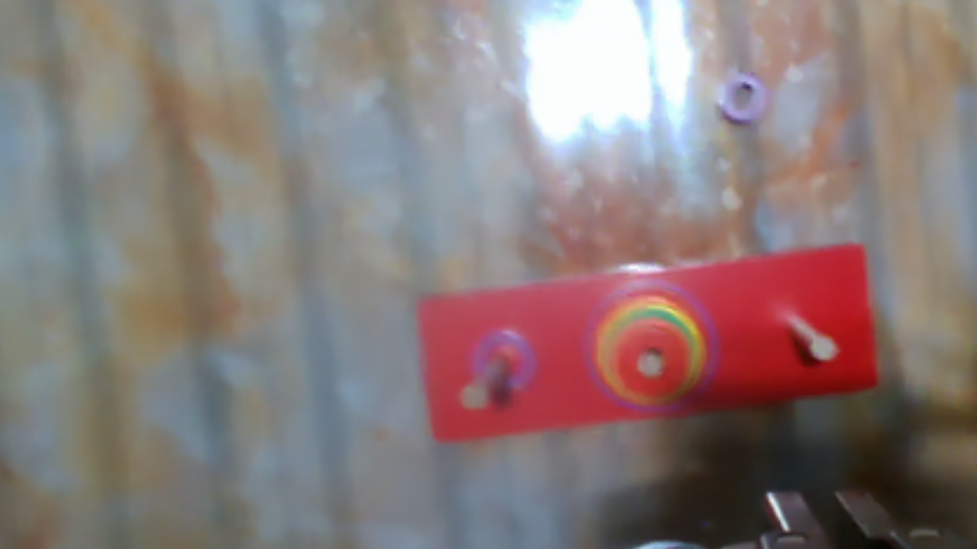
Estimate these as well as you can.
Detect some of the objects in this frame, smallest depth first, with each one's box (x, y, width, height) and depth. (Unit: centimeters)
red peg board: [418, 245, 461, 197]; 37.5 cm
yellow ring: [596, 297, 112, 109]; 38.7 cm
purple ring: [470, 329, 68, 61]; 41.8 cm
purple ring: [720, 72, 49, 52]; 41.9 cm

